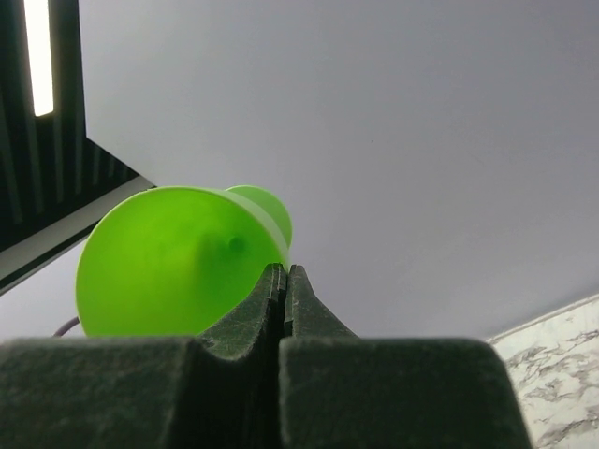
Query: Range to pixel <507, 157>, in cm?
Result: 60.1 cm
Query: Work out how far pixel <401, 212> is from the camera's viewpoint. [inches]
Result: 29.9 in
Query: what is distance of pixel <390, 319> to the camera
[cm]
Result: 96.8 cm
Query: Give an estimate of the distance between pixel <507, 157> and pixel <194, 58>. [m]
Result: 0.634 m
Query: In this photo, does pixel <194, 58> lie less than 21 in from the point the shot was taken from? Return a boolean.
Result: False
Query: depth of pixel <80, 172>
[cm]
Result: 270.7 cm
